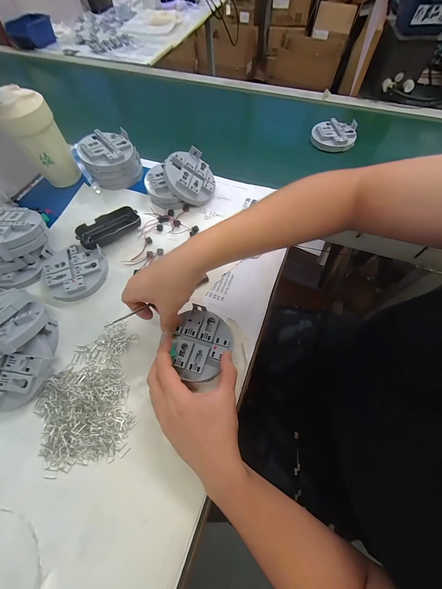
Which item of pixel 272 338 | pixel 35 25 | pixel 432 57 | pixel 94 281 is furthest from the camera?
pixel 35 25

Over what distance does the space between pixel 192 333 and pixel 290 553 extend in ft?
0.822

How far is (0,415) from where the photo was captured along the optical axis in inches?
11.82

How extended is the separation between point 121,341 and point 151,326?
4.9cm

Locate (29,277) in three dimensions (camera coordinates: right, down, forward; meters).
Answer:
(-0.324, -0.029, 0.386)

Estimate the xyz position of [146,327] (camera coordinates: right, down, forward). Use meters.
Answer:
(-0.115, 0.051, 0.354)

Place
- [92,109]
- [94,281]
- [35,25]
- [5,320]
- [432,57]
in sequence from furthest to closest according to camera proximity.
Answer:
[92,109] → [35,25] → [432,57] → [94,281] → [5,320]

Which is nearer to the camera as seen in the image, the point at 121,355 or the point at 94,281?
the point at 121,355

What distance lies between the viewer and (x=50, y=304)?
1.236 ft

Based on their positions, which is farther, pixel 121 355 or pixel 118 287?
pixel 118 287

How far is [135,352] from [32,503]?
0.197 meters

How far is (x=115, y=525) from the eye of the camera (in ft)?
0.826

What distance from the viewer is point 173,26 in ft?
2.963

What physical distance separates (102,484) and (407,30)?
1.063 m

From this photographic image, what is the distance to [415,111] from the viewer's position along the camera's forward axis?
1.976 feet

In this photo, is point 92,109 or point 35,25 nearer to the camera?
point 35,25

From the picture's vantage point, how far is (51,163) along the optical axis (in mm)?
450

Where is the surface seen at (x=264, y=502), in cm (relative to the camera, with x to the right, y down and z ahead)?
(4.5, 21.3, 23.4)

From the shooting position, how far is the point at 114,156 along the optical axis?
17.17 inches

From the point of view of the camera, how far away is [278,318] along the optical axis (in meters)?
0.526

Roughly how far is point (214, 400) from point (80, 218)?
1.444ft

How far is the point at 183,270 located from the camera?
250mm

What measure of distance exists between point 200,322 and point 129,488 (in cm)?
21.5
